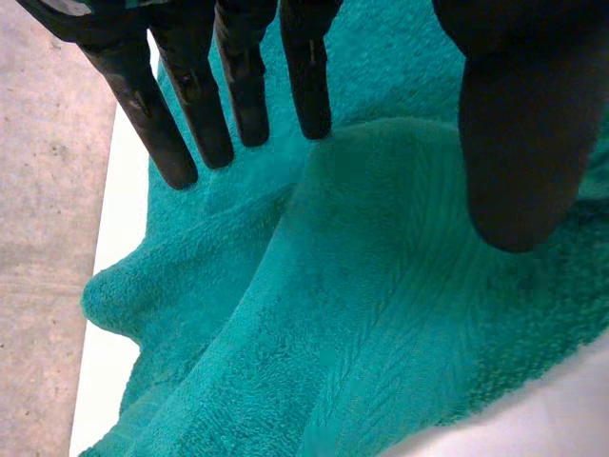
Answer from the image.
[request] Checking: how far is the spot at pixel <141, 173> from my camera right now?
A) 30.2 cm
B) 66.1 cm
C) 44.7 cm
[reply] C) 44.7 cm
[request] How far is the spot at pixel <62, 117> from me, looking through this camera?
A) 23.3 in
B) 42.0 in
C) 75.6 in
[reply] A) 23.3 in
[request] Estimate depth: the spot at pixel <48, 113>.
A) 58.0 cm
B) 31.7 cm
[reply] A) 58.0 cm
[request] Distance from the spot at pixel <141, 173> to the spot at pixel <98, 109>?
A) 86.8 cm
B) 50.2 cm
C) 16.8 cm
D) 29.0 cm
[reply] D) 29.0 cm
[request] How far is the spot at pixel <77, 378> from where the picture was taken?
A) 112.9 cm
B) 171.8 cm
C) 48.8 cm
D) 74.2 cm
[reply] C) 48.8 cm
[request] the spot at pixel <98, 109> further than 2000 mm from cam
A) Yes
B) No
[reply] B) No
